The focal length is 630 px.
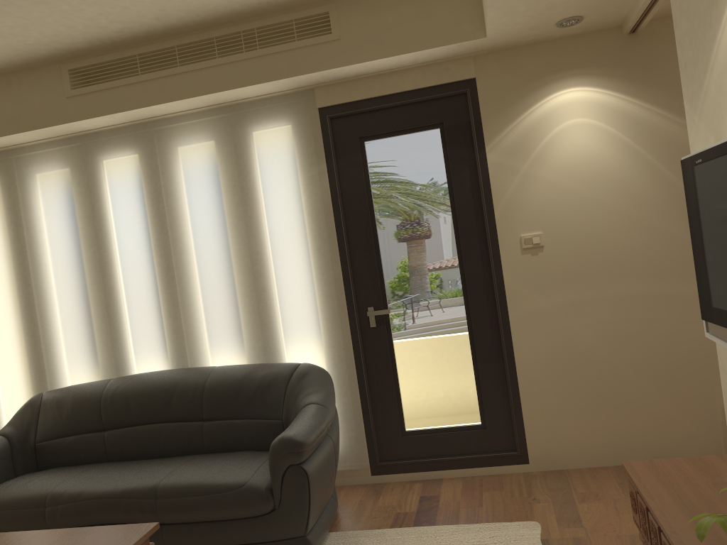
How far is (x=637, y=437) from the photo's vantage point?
3.79m

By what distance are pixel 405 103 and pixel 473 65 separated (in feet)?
1.53

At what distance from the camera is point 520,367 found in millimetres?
3900

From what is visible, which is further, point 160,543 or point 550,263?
point 550,263

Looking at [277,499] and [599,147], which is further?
[599,147]

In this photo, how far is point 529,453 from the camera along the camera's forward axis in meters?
3.91

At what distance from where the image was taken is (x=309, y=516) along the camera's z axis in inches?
123

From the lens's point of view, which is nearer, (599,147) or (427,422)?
(599,147)

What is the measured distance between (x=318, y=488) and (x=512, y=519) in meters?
1.03

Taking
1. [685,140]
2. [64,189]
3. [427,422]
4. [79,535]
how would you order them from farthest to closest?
[64,189]
[427,422]
[685,140]
[79,535]

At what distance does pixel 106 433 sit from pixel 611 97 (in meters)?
3.70

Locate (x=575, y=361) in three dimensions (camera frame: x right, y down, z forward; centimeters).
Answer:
(129, 54, 384)

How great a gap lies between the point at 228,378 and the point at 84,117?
1.92m

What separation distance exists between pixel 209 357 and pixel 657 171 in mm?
3065

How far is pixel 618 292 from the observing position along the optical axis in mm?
3770

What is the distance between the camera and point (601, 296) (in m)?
3.79

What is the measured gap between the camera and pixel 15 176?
4478 millimetres

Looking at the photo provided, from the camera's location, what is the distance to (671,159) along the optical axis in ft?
12.1

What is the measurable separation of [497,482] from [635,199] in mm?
1890

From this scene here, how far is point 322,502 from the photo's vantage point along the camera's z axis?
332cm

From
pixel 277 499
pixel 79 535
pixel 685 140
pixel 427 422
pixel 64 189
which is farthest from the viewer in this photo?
pixel 64 189

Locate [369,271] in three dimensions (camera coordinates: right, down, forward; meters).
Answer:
(0.04, -0.01, 4.07)

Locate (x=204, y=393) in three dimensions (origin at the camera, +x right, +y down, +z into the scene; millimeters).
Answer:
(-974, 740, 3849)
